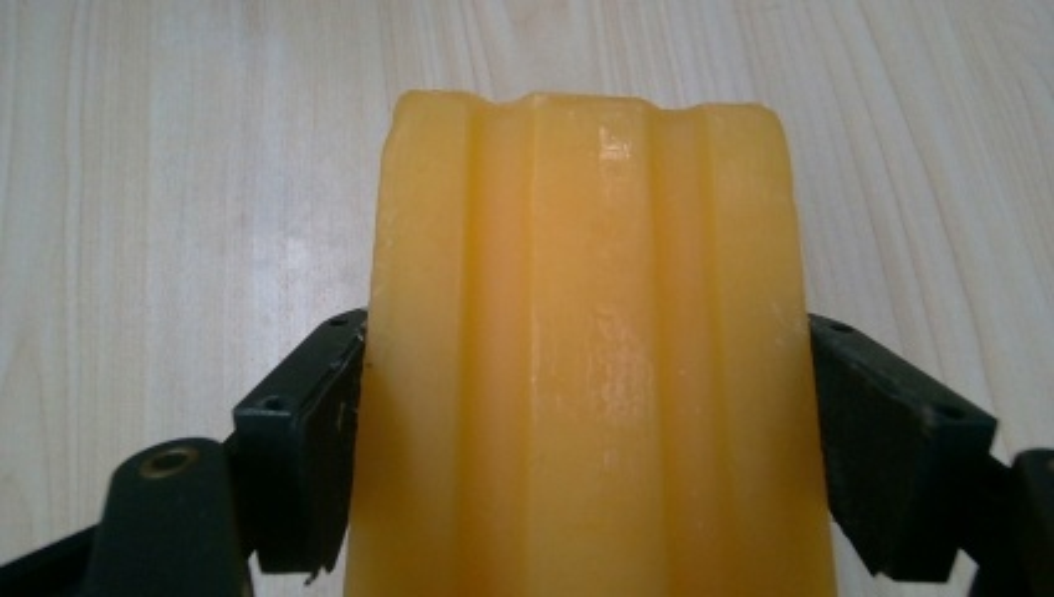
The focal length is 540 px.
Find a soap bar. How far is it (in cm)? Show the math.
Pixel: (587, 458)
Edge pixels: (369, 344), (806, 344)
Span in pixels = 806 - 369 = 437 px
Actual span ≈ 6.5 cm
Depth = focal length · actual span / span in pixels = 540 · 6.5 / 437 = 8.0 cm
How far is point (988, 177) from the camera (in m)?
0.187
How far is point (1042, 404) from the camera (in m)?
0.170
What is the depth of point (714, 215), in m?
0.083
